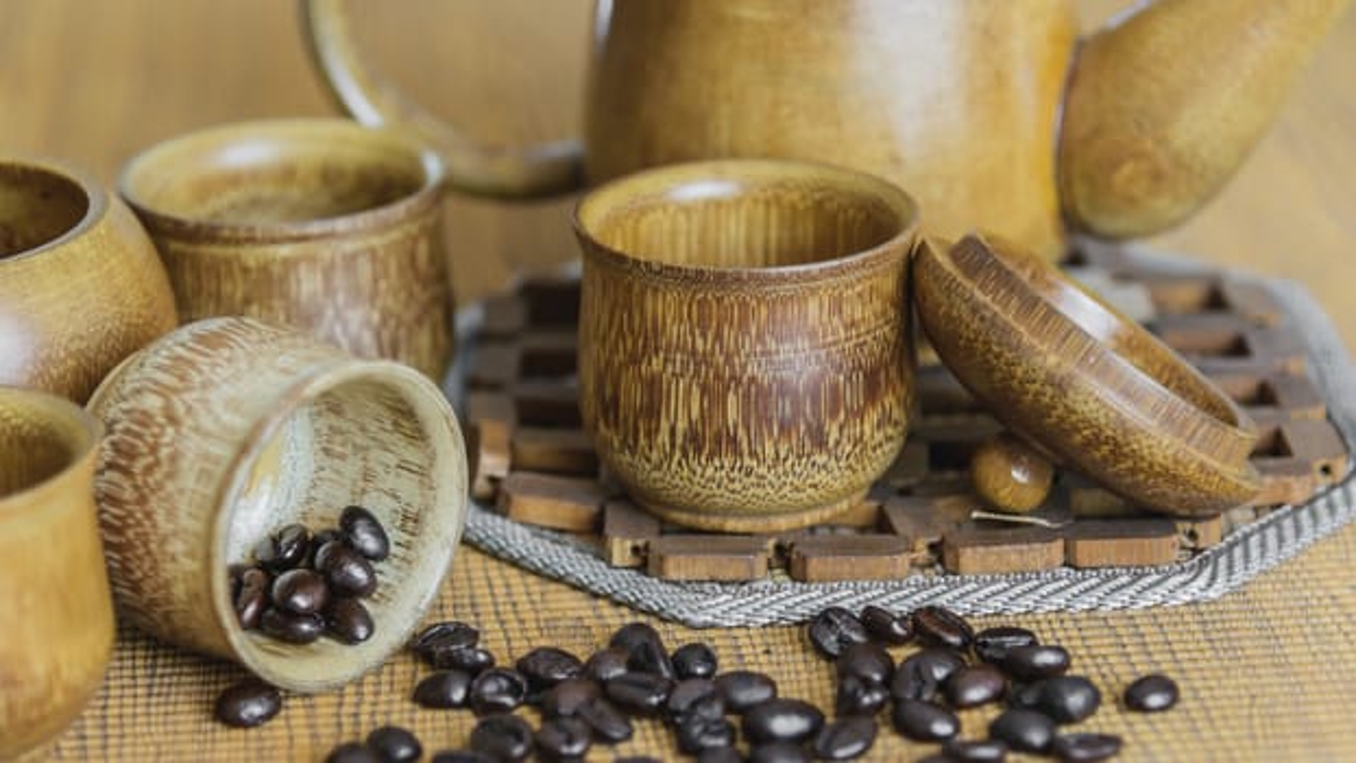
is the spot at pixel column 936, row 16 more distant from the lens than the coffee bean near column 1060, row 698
yep
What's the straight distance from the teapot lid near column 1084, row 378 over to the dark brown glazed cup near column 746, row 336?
5.3 cm
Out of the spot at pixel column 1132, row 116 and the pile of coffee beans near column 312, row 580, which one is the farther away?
the spot at pixel column 1132, row 116
